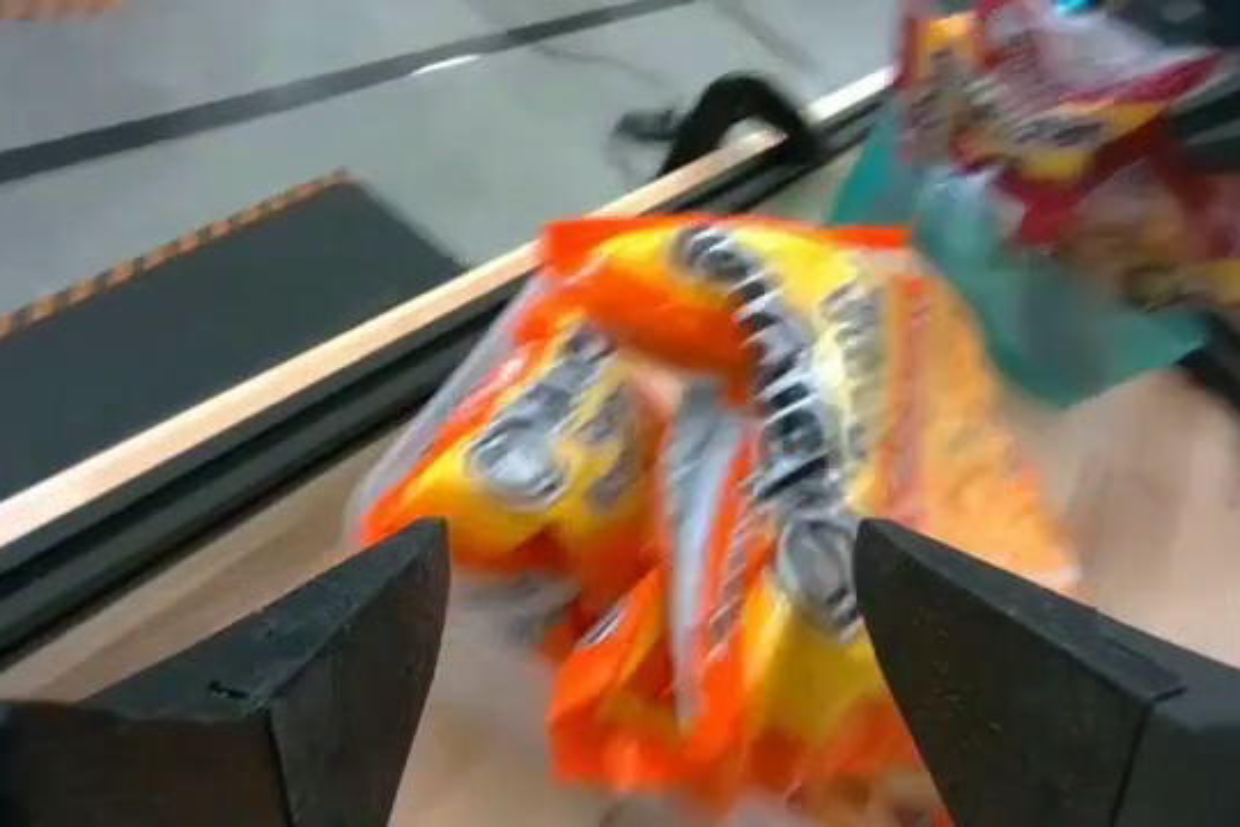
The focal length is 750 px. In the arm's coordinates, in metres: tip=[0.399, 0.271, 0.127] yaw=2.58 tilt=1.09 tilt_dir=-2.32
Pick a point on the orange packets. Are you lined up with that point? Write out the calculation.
Orange packets: at (731, 481)
Going straight down, the gripper lands at: (549, 682)
Error right in the picture ≈ 0.021 m
Error up in the picture ≈ 0.025 m
Picture right, in the arm's axes = (cos(yaw), sin(yaw)) = (cos(2.58), sin(2.58)) = (-0.846, 0.533)
Picture up, in the arm's axes = (-sin(yaw), cos(yaw)) = (-0.533, -0.846)
Move = error right × picture right + error up × picture up = 0.021 × (-0.846, 0.533) + 0.025 × (-0.533, -0.846) = (-0.031, -0.010) m
Target = tip + move = (0.399, 0.271) + (-0.031, -0.010) = (0.368, 0.261) m
Length of the move = √((-0.031)² + (-0.010)²) = 0.033 m
Lined up (within 0.02 m)? 0.033 ≥ 0.02, so no
